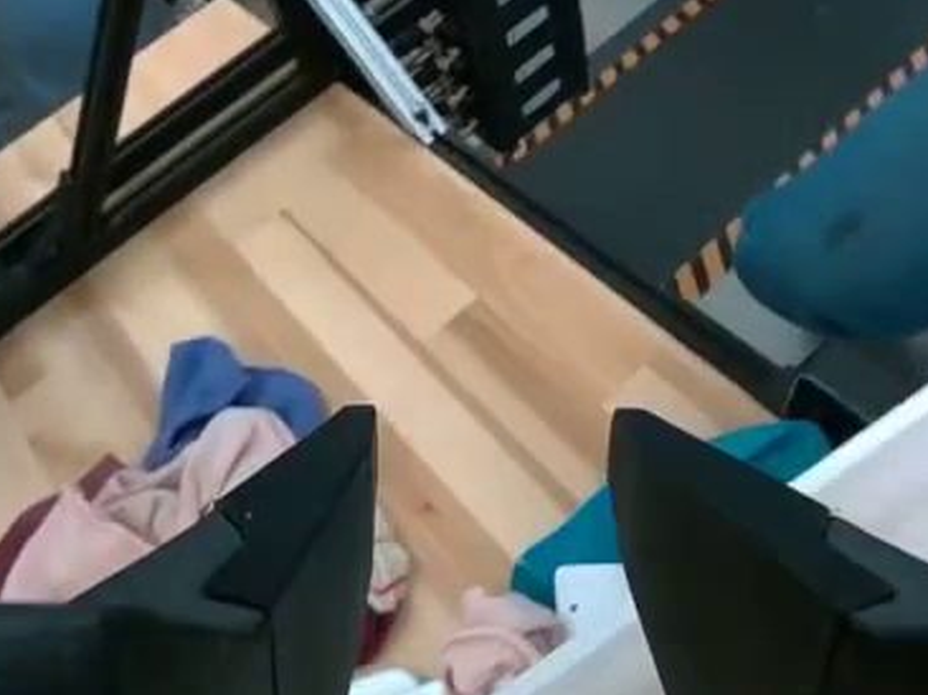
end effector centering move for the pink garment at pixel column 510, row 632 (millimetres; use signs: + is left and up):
(-25, -183)
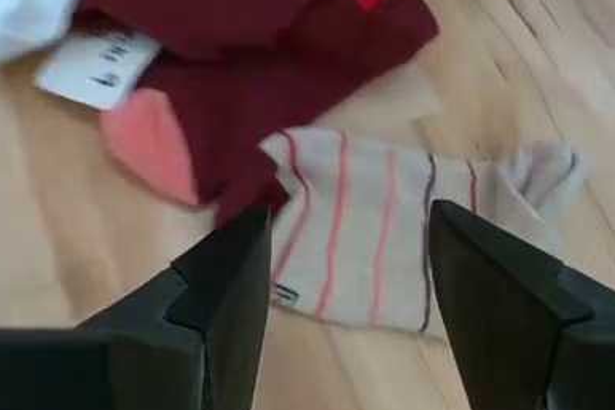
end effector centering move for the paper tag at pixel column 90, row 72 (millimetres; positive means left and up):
(88, 11)
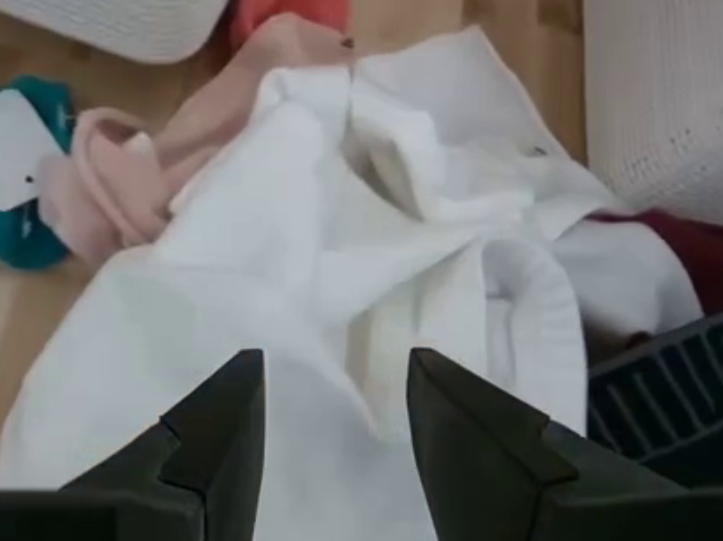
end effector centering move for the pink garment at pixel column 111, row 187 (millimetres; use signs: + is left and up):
(68, 15)
